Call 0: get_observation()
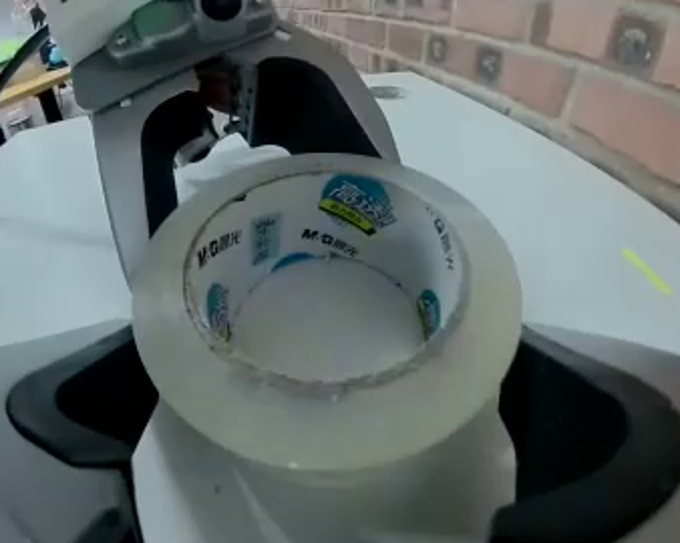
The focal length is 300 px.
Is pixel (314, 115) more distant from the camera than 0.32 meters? No.
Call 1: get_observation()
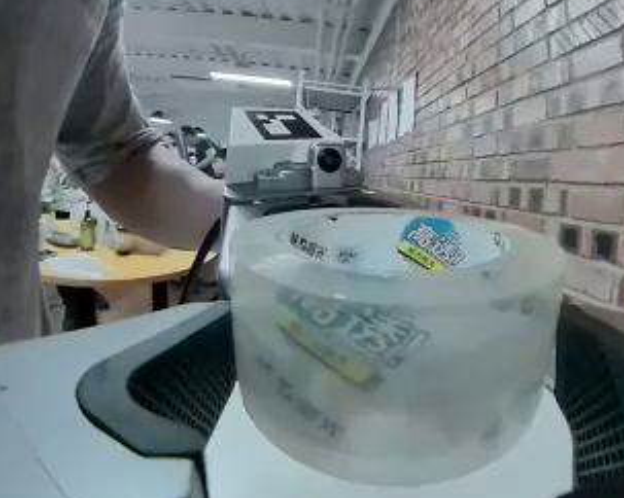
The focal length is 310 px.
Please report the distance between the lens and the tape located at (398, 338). 0.053 meters.
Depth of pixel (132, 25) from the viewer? 3.078 meters.
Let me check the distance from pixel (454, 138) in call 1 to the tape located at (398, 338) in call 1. 0.942 meters.
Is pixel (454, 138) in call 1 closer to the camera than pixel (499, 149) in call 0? No.
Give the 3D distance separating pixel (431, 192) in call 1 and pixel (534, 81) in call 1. 0.597 meters.
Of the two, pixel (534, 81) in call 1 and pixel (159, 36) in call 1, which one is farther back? Pixel (159, 36) in call 1.
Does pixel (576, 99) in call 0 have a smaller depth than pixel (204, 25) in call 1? Yes.
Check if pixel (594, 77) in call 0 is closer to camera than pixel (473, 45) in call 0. Yes.
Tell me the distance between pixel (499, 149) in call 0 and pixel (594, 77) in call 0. 0.101 meters.
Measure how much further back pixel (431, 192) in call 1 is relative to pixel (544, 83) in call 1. 0.611 meters.
